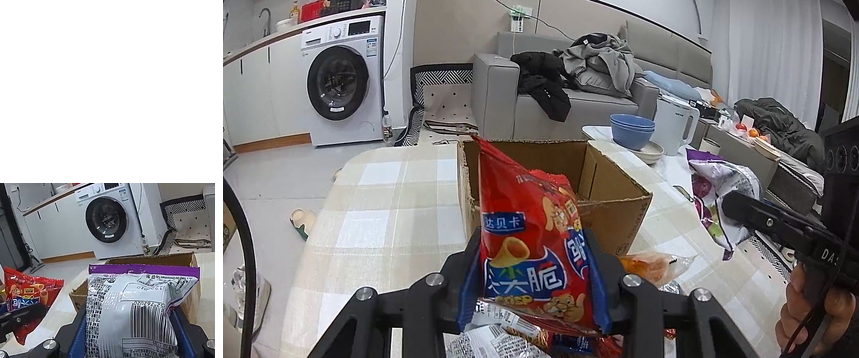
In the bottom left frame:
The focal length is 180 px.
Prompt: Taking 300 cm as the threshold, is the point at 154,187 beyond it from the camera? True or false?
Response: False

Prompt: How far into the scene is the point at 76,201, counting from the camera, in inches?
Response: Roughly 83.2 in

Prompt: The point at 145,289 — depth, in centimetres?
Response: Roughly 9.6 cm

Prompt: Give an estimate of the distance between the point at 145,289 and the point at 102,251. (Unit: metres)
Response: Roughly 2.266 m

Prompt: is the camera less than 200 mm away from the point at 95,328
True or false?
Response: True

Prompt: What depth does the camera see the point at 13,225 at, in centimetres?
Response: Roughly 268.6 cm

